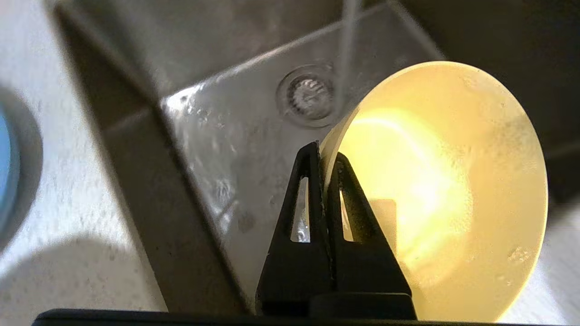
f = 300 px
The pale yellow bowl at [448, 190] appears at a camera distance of 6.5 inches.
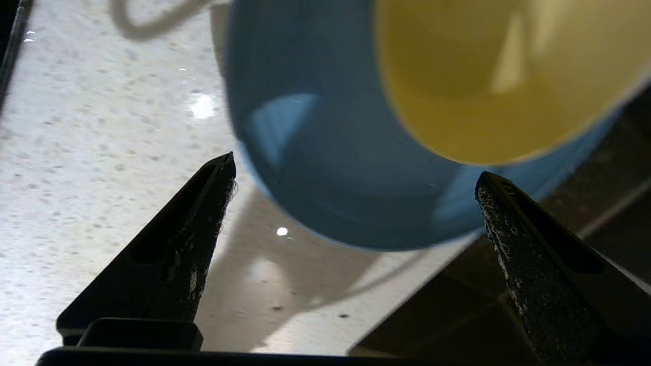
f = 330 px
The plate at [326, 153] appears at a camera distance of 7.8 inches.
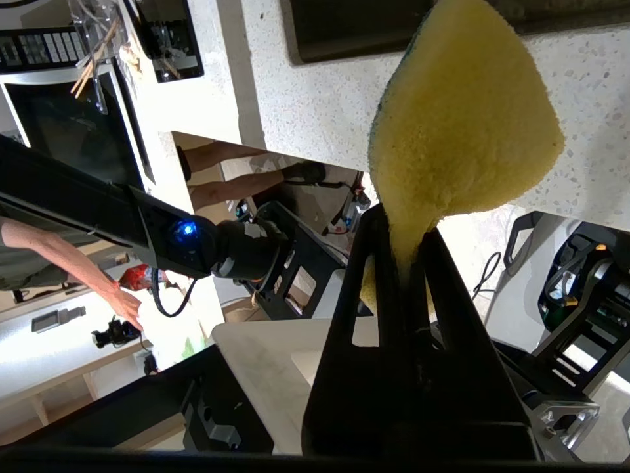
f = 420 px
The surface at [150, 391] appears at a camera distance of 11.2 inches.
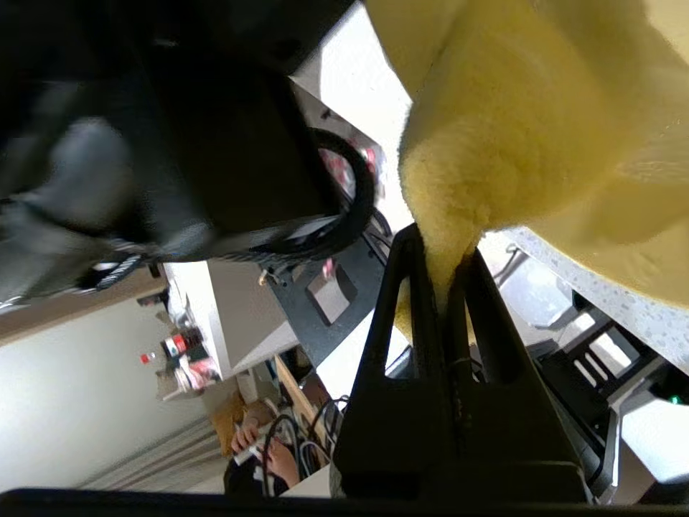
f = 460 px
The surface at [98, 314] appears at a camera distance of 134.6 inches.
